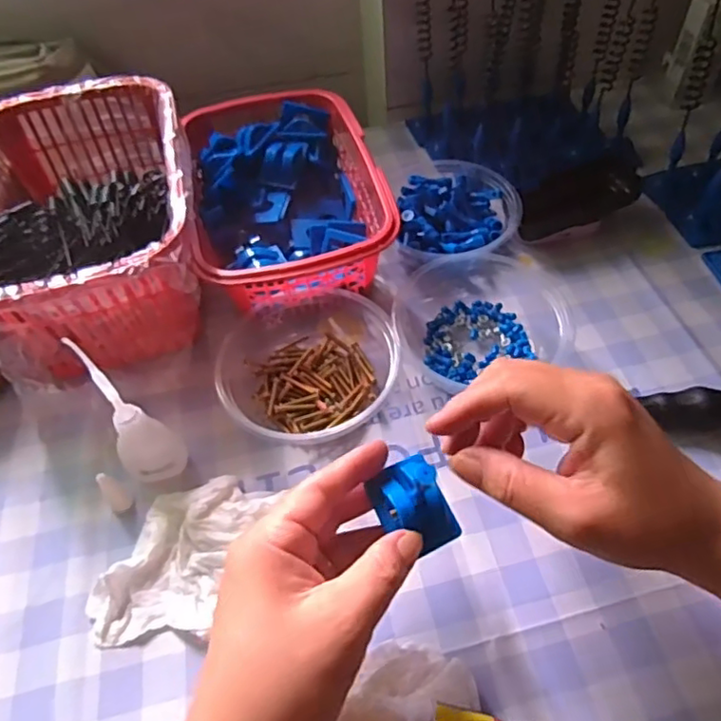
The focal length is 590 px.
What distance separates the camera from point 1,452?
0.412 m

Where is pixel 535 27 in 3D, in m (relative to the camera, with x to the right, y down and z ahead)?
(0.156, -0.296, 0.489)

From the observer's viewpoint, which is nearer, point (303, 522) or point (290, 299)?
point (303, 522)

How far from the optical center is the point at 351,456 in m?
0.295

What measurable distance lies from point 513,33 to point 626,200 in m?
0.183

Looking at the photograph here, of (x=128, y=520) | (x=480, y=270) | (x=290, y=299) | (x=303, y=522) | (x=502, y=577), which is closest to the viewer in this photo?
(x=303, y=522)

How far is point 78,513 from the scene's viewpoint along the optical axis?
380mm

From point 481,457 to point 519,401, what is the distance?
0.032 metres

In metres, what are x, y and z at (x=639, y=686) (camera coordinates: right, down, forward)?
(0.138, 0.158, 0.309)

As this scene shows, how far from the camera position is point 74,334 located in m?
0.393

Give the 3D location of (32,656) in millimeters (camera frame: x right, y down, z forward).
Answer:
(-171, 152, 338)

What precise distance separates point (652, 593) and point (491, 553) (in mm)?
85

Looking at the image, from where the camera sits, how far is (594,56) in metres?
0.490

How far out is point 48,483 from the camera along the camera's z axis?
15.56 inches

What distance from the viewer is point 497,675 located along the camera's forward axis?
0.317 metres

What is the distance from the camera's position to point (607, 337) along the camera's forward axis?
425 millimetres

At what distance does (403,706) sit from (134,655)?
14.4cm

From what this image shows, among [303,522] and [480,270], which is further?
[480,270]

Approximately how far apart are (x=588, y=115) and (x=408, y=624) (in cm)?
44.2

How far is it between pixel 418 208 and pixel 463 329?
115 mm

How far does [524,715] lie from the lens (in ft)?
1.007

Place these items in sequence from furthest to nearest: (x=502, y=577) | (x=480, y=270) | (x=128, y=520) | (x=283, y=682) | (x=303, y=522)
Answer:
(x=480, y=270) → (x=128, y=520) → (x=502, y=577) → (x=303, y=522) → (x=283, y=682)

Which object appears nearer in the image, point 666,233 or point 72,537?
point 72,537
